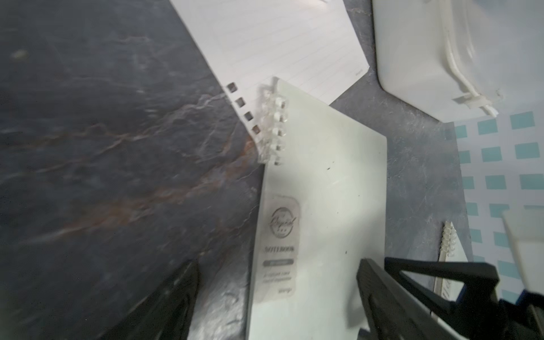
Which one is deeper in the image, pixel (245,76) or pixel (130,310)?
A: pixel (130,310)
B: pixel (245,76)
Answer: B
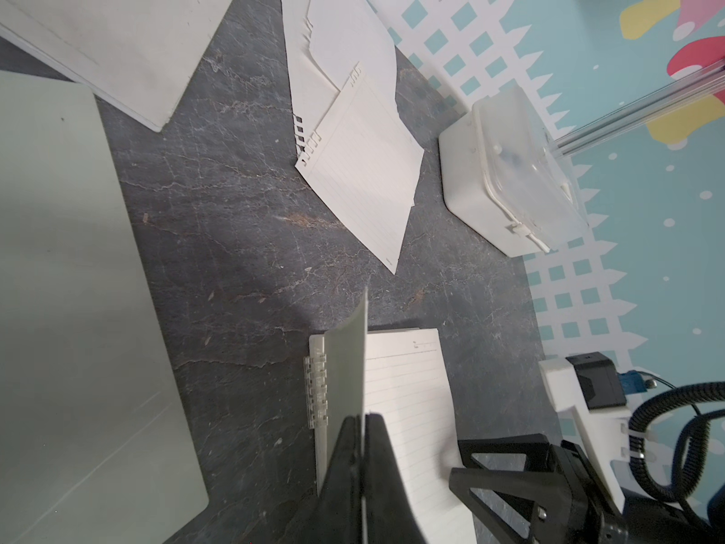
Which one is deeper in the image, pixel (562,460) or pixel (134,327)?
A: pixel (562,460)
B: pixel (134,327)
Answer: A
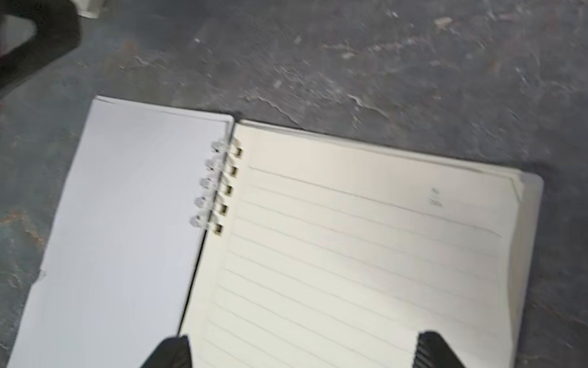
Which one is deeper in the image, pixel (214,129) or pixel (515,111)?
A: pixel (515,111)
B: pixel (214,129)
Answer: B
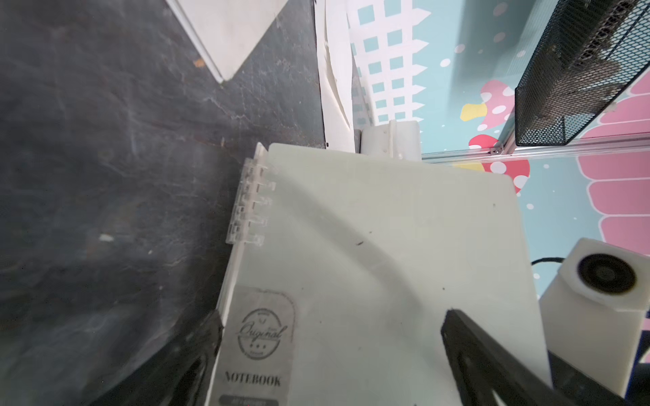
Which one is deeper in the image, pixel (475,362) or pixel (184,64)?
A: pixel (184,64)
B: pixel (475,362)
Answer: A
